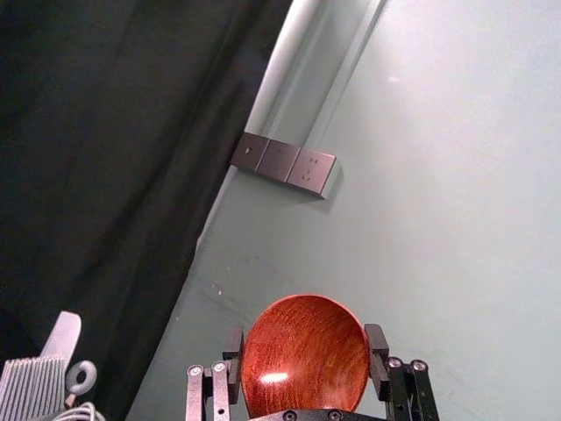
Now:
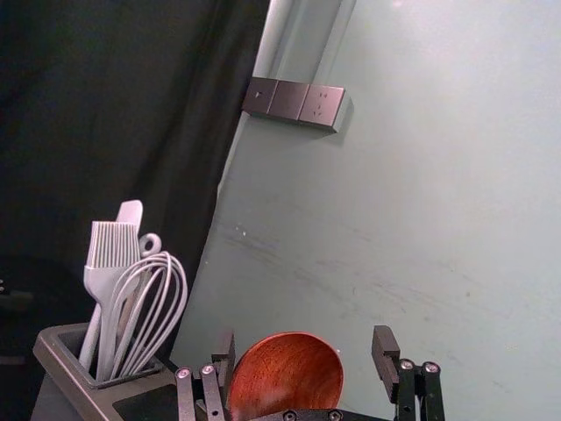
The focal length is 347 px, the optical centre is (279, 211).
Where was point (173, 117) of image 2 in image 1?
[157, 167]
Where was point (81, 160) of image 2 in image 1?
[53, 205]
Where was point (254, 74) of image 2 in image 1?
[246, 130]
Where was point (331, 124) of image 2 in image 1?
[319, 191]
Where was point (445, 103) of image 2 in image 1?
[435, 185]
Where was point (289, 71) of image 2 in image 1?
[281, 132]
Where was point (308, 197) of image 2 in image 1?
[290, 263]
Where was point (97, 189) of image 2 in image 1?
[67, 237]
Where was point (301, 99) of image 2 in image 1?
[291, 162]
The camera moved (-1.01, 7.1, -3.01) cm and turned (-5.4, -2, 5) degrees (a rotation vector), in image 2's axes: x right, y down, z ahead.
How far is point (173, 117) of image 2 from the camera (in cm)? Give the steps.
Same point in image 1: (157, 167)
Lens distortion: small
Without the rotation = (157, 167) rotated by (5.4, 2, -5) degrees = (164, 144)
Disparity in y = 144 - 117 = 27 px
Pixels from centre = 144 - 211 = -67 px
Depth = (focal length * move down - pixels from centre * move ahead) / disparity = (347 * 7.1 - (-67) * (-3.01)) / 27 = (2463.7 - 201.67) / 27 = 2262.03 / 27 = 83.8 cm
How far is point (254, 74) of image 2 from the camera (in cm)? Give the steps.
Same point in image 1: (246, 130)
Lens distortion: small
Without the rotation = (246, 130) rotated by (5.4, 2, -5) degrees = (249, 98)
Disparity in y = 98 - 74 = 24 px
Pixels from centre = 98 - 211 = -113 px
Depth = (focal length * move down - pixels from centre * move ahead) / disparity = (347 * 7.1 - (-113) * (-3.01)) / 24 = (2463.7 - 340.13) / 24 = 2123.57 / 24 = 88.5 cm
